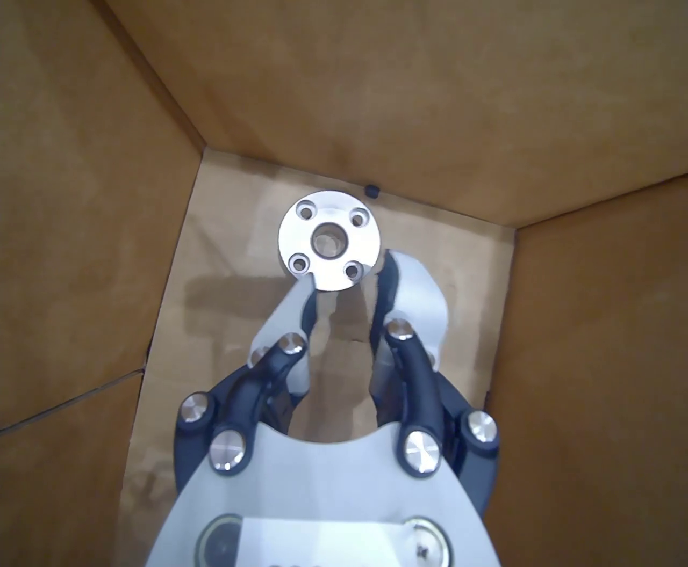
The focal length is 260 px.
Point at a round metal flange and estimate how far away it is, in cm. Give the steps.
Pixel: (328, 237)
Opposite edges: (286, 213), (373, 265)
Apparent span = sqrt((373 - 286)^2 + (265 - 213)^2) = 101 px
Real span ≈ 5.6 cm
Depth = focal length * real span / apparent span = 260 * 5.6 / 101 = 14.4 cm
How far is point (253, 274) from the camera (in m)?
0.159
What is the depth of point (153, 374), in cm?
15.2
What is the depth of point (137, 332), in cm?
13.8
